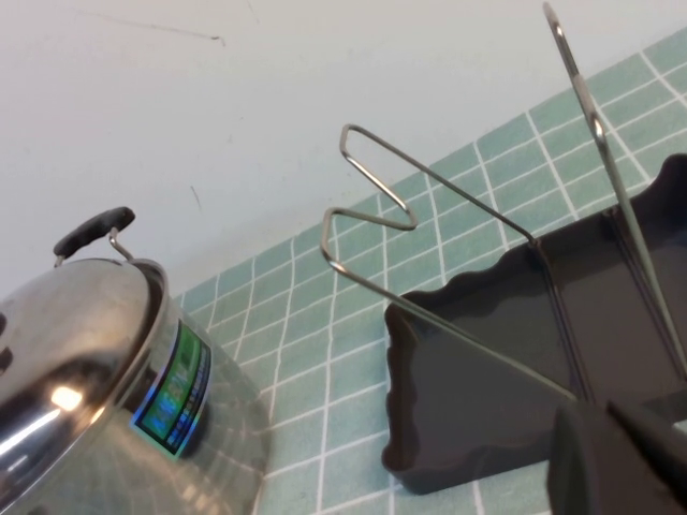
Q1. Check: the surface at x=435, y=146 nearer than 1 m to camera?
A1. Yes

Q2. In three-dimensional space, how far apart are the surface at x=62, y=468 and the surface at x=113, y=55, in m?
A2. 0.371 m

Q3. camera to the surface at x=58, y=275 distance pls
(in m)
A3. 0.417 m

Q4. Tell me the distance from the viewpoint to the surface at x=113, y=55. (in m)
A4. 0.550 m

Q5. Determine whether the surface at x=62, y=468 is positioned farther from the camera than the surface at x=284, y=358.
A5. No

Q6. Judging by depth only, is the surface at x=15, y=264 nearer to the viewer than the surface at x=674, y=274?
A6. No

